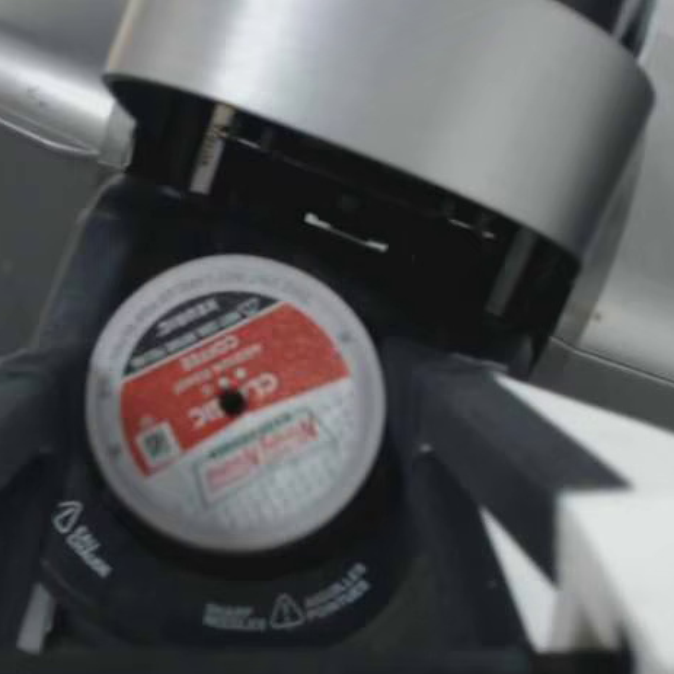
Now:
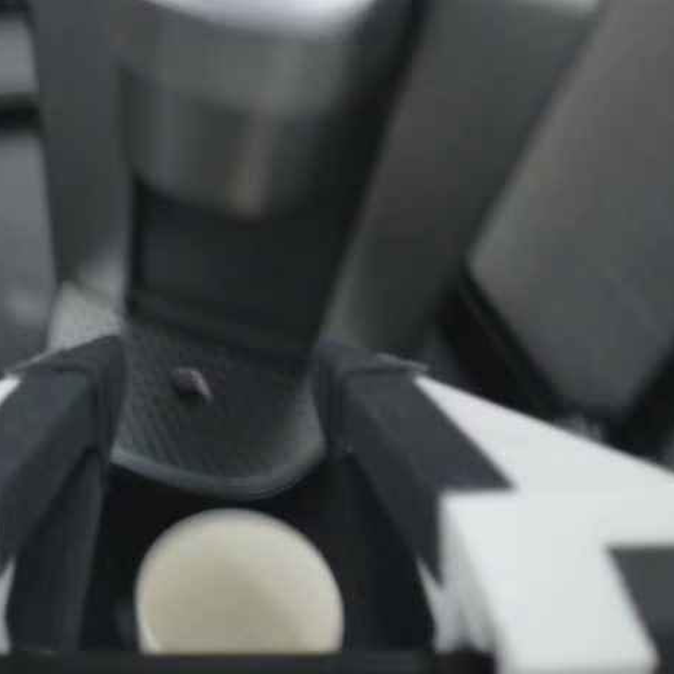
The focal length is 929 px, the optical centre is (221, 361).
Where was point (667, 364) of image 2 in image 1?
out of view
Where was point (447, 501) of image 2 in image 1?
on the gripper
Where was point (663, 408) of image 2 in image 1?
out of view
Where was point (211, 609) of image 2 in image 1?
out of view
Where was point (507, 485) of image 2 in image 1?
on the gripper
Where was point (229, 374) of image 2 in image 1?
out of view
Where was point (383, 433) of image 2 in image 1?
on the gripper
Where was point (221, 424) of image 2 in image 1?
out of view
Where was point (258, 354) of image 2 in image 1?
out of view
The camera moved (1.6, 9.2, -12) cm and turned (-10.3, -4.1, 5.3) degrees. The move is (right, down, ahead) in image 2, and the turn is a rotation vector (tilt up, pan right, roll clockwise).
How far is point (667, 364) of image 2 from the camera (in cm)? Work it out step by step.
In image 1: out of view, so can't triangulate
Estimated depth ≈ 48.5 cm
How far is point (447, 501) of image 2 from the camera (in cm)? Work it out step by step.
In image 1: it moves with the camera, so can't triangulate
Estimated depth ≈ 6.8 cm
